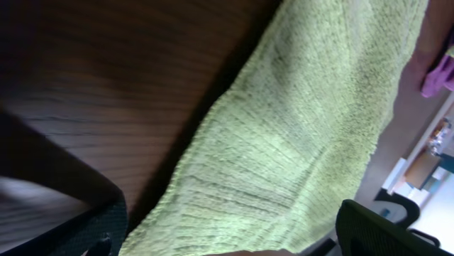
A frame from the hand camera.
Query: Check whether the cloth at [274, 159] sits less than 30 mm away from the jaw tips. True or false?
Result: false
